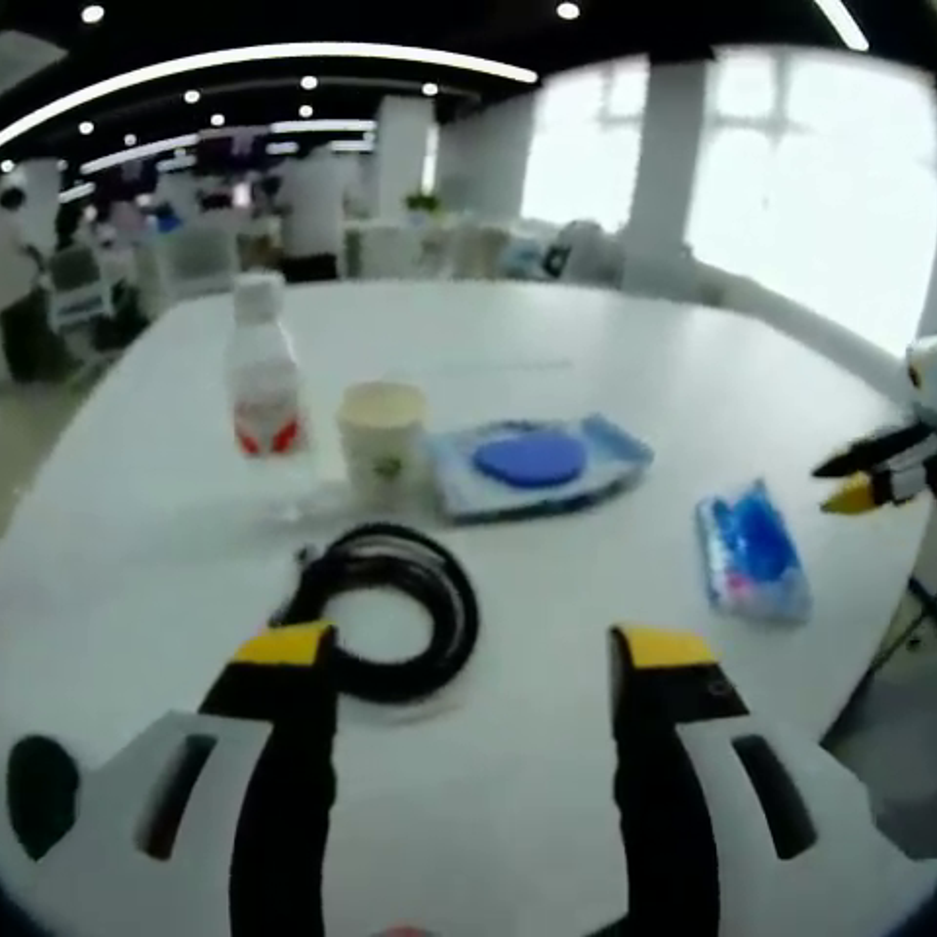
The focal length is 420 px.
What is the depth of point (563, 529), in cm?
31.4
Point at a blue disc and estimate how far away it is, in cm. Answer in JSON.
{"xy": [545, 457], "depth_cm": 37.3}
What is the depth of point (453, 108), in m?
4.419
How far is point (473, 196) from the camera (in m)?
4.657
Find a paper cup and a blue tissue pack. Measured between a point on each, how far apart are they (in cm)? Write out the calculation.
Paper cup: pixel (381, 414), depth ~ 28.0 cm
Blue tissue pack: pixel (754, 574), depth ~ 25.5 cm
Gap in the image plane ~ 30.4 cm
Depth gap = 28.0 - 25.5 = 2.5 cm
Straight-line distance = sqrt(gap in the image plane**2 + depth gap**2) = sqrt(30.4**2 + 2.5**2) = 30.5 cm
